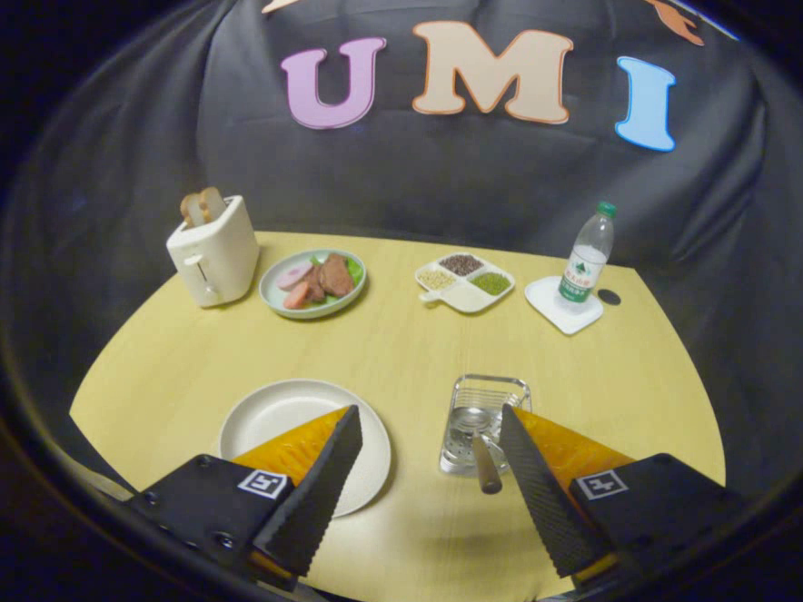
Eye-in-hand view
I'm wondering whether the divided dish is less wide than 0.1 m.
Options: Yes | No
No
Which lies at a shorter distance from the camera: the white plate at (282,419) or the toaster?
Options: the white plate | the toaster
the white plate
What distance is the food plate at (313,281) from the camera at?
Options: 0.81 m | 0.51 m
0.51 m
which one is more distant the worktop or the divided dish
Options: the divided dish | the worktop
the divided dish
